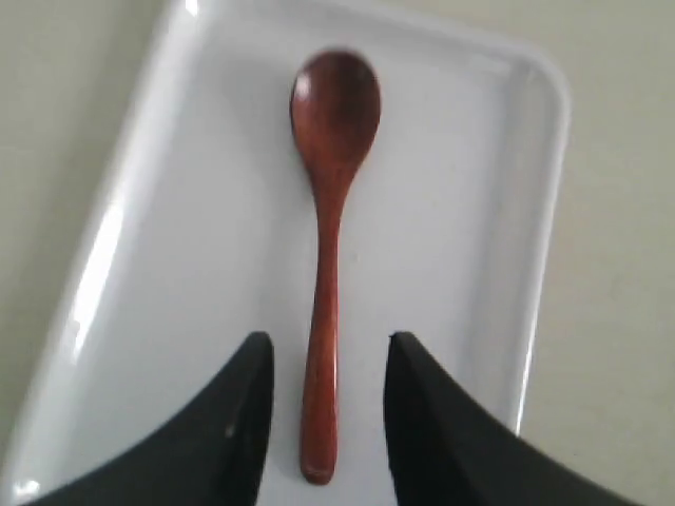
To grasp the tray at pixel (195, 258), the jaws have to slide left.
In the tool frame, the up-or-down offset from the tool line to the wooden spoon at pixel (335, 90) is 49 mm up.
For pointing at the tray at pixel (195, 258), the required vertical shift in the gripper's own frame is down.
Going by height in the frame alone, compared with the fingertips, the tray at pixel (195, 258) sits higher.
